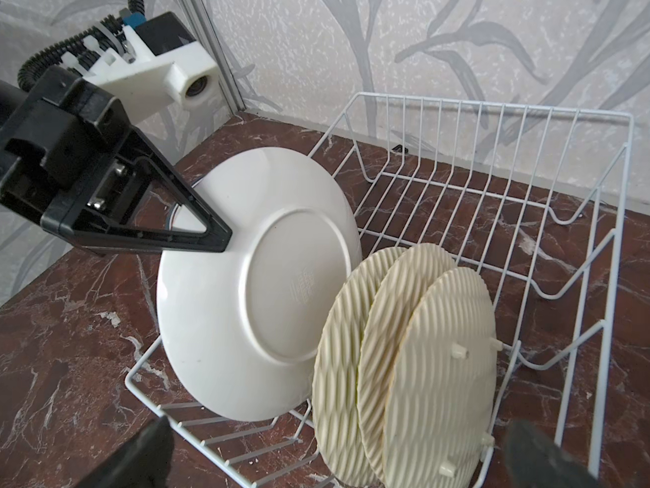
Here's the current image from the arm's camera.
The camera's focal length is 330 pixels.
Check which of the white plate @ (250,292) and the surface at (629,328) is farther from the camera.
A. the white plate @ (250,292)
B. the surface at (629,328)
B
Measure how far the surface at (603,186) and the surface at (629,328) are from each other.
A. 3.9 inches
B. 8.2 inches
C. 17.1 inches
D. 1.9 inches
B
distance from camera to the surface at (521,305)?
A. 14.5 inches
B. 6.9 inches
A
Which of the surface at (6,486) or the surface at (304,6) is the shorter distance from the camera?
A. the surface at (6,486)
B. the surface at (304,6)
A
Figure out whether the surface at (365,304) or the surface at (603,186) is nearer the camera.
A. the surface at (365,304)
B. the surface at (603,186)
A
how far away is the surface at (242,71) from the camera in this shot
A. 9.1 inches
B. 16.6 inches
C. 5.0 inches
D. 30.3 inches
D
